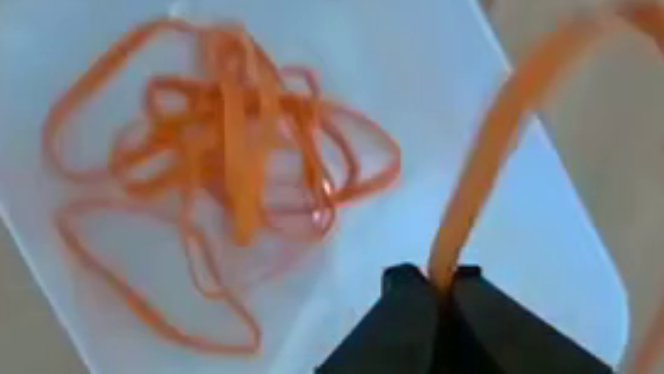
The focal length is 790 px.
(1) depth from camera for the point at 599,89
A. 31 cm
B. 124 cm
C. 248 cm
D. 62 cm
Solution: A.
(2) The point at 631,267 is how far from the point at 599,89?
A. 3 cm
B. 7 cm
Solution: B.
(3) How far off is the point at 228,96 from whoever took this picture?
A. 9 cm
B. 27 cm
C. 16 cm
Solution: B.
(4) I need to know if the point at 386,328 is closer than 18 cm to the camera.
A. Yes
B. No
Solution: A.
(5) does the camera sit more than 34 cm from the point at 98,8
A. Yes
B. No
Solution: B.
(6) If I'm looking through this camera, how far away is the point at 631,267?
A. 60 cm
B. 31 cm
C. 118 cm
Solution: B.
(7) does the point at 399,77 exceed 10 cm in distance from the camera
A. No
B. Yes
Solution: B.
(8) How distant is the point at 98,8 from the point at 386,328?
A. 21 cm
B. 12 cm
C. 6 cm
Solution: A.
